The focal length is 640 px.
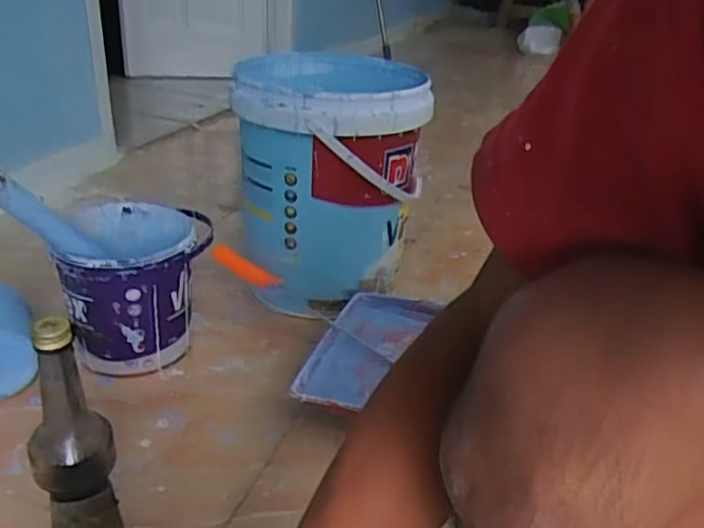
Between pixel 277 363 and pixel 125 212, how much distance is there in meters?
0.327

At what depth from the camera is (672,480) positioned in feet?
0.656

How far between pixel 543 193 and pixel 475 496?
12.6 centimetres

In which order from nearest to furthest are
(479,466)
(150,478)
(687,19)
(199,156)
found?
(687,19) → (479,466) → (150,478) → (199,156)

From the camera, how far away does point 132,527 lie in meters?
0.669

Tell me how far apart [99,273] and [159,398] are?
0.608 feet

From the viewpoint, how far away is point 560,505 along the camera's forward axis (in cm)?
20.8

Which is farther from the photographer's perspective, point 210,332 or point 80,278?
point 210,332

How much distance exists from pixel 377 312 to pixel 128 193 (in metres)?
0.873

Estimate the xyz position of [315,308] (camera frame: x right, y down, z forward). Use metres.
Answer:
(-0.058, 0.071, 1.017)

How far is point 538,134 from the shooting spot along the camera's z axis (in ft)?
0.888

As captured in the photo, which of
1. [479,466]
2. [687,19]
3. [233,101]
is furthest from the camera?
[233,101]

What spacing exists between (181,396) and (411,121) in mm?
502

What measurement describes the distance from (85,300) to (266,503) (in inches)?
13.93

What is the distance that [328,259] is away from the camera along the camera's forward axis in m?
0.992

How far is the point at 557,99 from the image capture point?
0.862ft

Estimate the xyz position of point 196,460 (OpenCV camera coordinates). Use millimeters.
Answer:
(-183, 232, 753)

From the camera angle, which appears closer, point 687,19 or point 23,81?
point 687,19

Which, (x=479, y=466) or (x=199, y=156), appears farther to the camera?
(x=199, y=156)

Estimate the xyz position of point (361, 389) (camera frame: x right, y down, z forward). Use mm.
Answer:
(12, 163, 832)

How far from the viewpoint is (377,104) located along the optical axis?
884 millimetres

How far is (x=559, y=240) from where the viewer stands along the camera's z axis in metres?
0.267

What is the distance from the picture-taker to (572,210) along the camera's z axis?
0.261 m
